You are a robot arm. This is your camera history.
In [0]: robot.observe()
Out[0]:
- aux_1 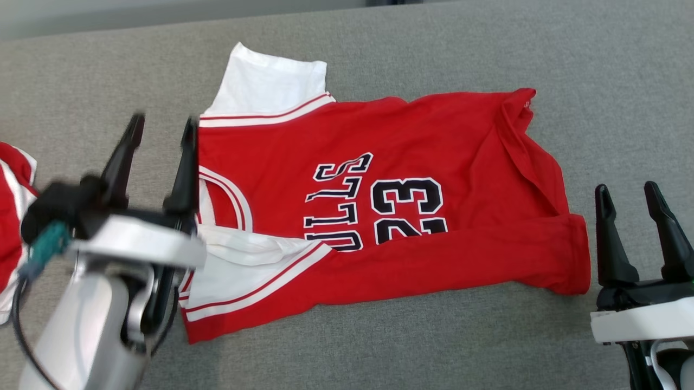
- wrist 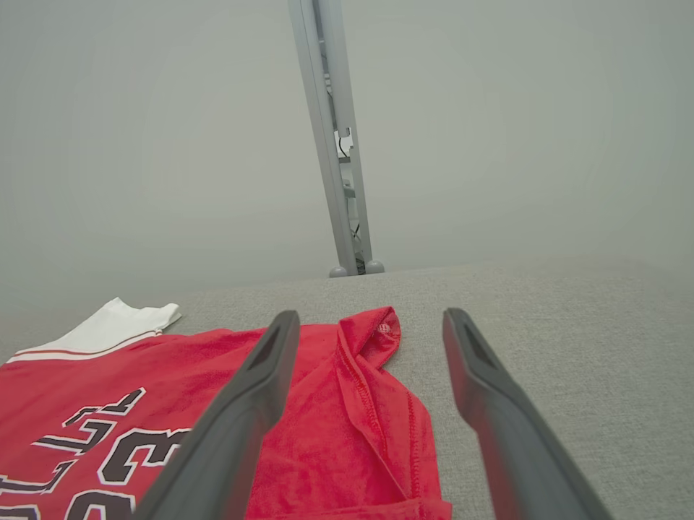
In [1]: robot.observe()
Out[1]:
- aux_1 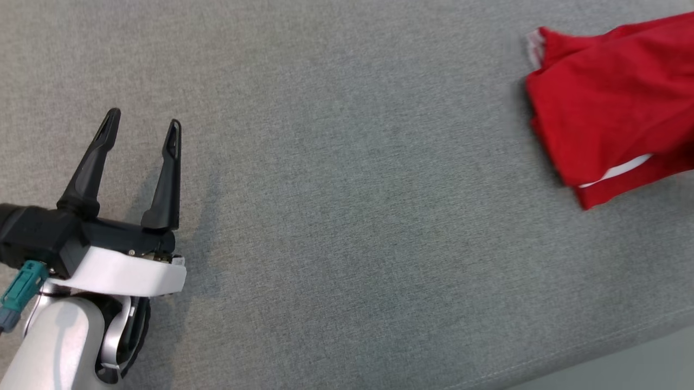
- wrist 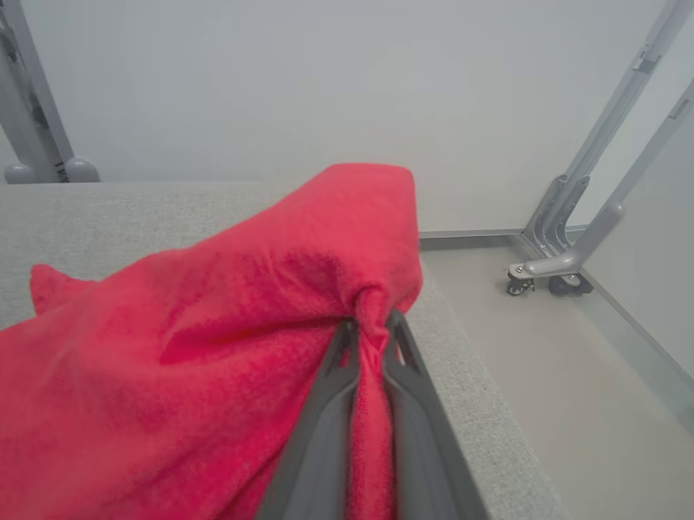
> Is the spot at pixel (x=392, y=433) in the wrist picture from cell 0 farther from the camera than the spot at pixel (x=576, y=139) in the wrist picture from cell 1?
no
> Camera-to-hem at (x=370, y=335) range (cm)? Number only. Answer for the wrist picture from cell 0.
28.1
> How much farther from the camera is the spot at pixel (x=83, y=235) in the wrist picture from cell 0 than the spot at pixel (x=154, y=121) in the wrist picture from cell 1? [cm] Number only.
19.5
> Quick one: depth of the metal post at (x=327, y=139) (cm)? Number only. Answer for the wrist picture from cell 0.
64.9
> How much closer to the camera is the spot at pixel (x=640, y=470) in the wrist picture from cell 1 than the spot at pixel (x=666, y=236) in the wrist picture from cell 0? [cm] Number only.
16.2
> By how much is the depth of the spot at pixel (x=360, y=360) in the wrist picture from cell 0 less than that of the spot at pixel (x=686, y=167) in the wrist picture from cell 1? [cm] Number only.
31.8
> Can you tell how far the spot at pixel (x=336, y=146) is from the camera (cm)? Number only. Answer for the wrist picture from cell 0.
65.8
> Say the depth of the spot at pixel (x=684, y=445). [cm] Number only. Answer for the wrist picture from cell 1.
54.6
